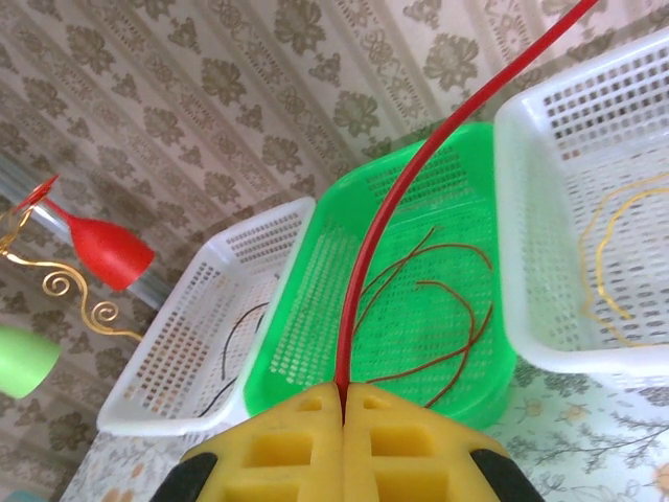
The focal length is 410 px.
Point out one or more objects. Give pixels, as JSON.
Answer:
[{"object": "red cable", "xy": [375, 229]}]

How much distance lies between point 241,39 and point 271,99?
3.38 inches

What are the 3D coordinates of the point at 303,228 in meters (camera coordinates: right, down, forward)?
(-0.045, -0.030, 0.545)

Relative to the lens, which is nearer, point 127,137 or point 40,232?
point 127,137

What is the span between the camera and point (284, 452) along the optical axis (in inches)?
2.87

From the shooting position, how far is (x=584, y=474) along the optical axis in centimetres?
28.2

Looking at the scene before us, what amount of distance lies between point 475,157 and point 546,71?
0.13 metres

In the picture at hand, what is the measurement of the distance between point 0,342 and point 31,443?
0.28 meters

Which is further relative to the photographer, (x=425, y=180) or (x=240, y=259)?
(x=240, y=259)

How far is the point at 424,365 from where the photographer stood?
1.349 feet

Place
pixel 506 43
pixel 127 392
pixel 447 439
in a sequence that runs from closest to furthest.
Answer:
pixel 447 439 < pixel 506 43 < pixel 127 392

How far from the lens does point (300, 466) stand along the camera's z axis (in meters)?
0.06

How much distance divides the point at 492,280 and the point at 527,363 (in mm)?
103

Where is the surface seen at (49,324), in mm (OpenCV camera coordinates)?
(-547, 141, 767)

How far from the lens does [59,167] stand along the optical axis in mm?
752

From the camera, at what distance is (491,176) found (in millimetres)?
495

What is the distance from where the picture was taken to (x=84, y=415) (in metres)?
0.77

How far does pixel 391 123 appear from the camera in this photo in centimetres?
57.2
